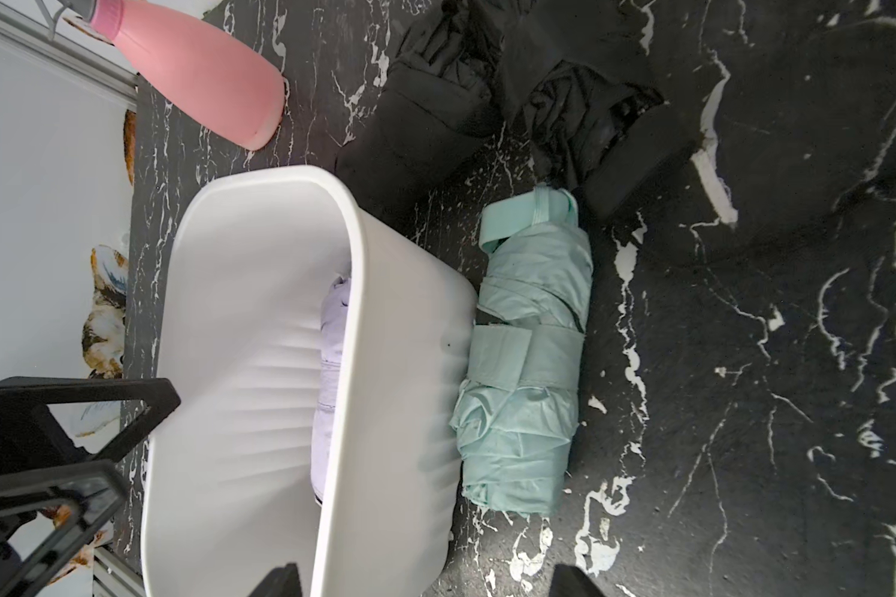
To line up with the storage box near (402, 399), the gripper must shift left.
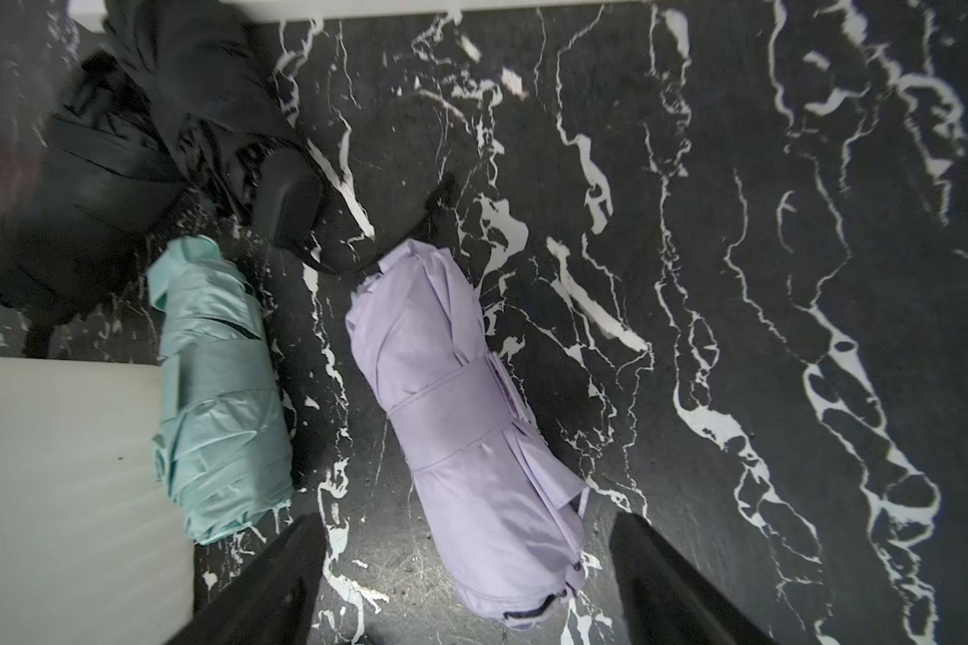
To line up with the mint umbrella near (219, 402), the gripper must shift left.
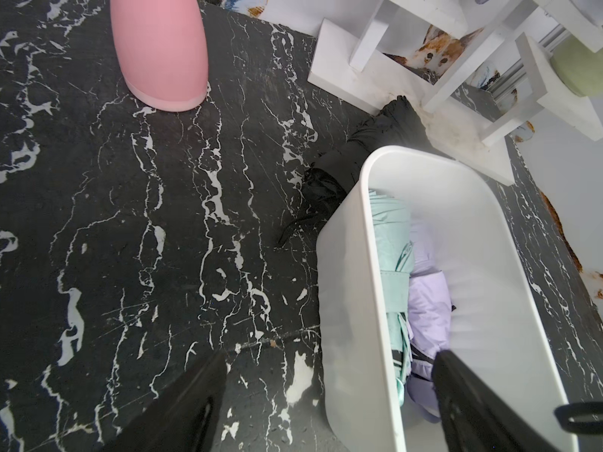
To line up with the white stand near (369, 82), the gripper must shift right.
